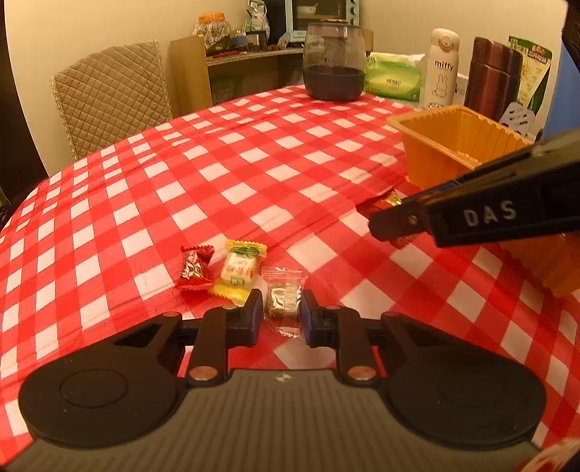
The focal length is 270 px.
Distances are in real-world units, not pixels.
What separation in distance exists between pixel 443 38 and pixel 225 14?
1067 millimetres

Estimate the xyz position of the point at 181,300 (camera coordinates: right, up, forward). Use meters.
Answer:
(-0.069, -0.049, 0.173)

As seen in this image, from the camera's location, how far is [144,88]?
0.814m

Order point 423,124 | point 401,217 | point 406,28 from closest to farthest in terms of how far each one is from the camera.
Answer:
point 401,217, point 423,124, point 406,28

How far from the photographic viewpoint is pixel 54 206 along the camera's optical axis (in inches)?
10.82

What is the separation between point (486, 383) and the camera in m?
0.044

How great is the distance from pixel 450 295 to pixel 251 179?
0.709ft

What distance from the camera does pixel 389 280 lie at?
0.180m

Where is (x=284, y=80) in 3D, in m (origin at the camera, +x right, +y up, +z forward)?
(0.011, 0.790, 1.286)

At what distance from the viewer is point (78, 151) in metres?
0.747

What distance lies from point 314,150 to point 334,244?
0.160 m

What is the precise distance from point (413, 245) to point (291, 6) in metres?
1.158

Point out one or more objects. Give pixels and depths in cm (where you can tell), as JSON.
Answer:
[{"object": "clear-wrapped candy", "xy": [285, 298]}, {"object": "yellow candy", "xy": [239, 271], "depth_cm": 18.0}, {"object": "red candy", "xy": [194, 269], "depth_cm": 17.1}]

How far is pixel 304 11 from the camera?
3.006 feet

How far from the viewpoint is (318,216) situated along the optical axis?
23.0 cm

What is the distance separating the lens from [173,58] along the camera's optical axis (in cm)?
94.4

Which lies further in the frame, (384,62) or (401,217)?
(384,62)

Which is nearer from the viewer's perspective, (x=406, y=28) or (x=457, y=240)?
(x=457, y=240)
